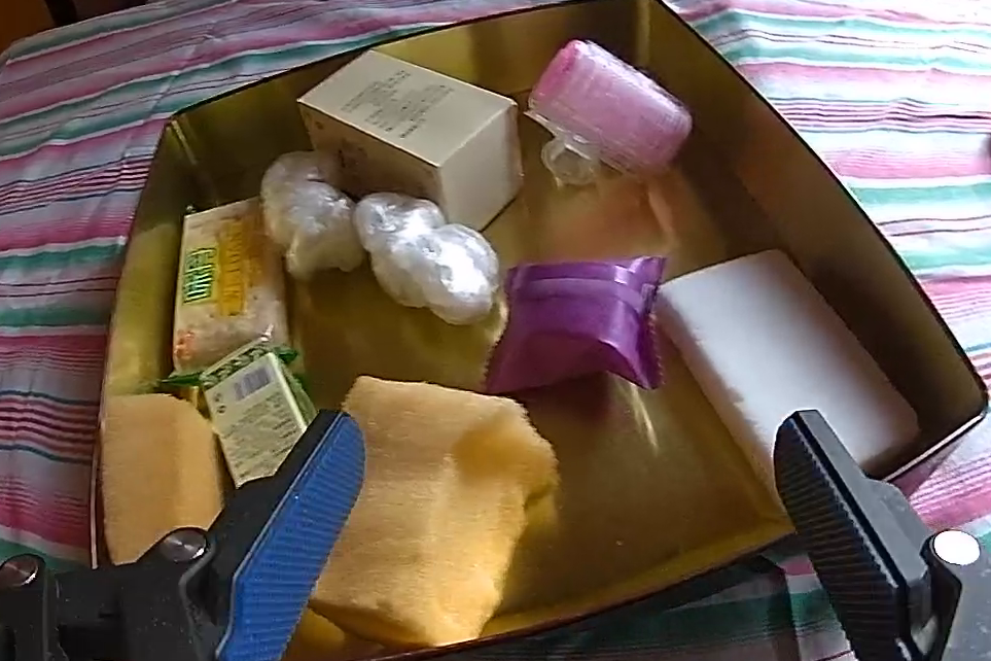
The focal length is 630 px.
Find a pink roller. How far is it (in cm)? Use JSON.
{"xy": [612, 103], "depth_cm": 26.5}
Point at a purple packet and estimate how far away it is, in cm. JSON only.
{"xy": [577, 324], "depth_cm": 20.9}
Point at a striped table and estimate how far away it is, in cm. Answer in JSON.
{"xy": [942, 60], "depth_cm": 39.9}
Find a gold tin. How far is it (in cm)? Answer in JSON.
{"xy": [840, 202], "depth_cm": 22.2}
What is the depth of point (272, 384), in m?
0.195
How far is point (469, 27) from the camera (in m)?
0.320
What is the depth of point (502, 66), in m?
0.341
